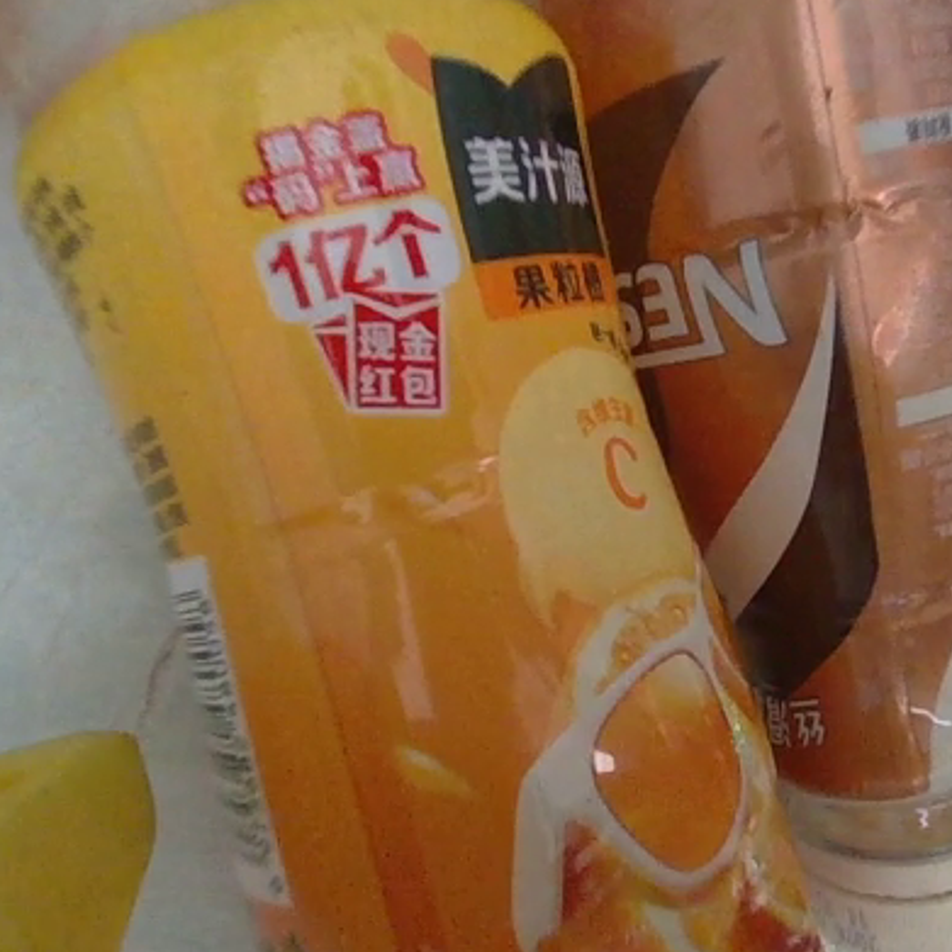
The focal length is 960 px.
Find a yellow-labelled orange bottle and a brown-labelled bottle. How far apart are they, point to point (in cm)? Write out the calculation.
Yellow-labelled orange bottle: at (405, 490), depth: about 8.2 cm
Brown-labelled bottle: at (819, 298), depth: about 10.7 cm
Gap across the image: about 4.7 cm
Depth gap = 10.7 - 8.2 = 2.5 cm
Total distance = sqrt(gap across the image^2 + depth gap^2) = sqrt(4.7^2 + 2.5^2) = 5.3 cm
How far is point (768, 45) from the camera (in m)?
0.103
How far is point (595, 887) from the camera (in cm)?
8.2
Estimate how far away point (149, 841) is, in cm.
9.4
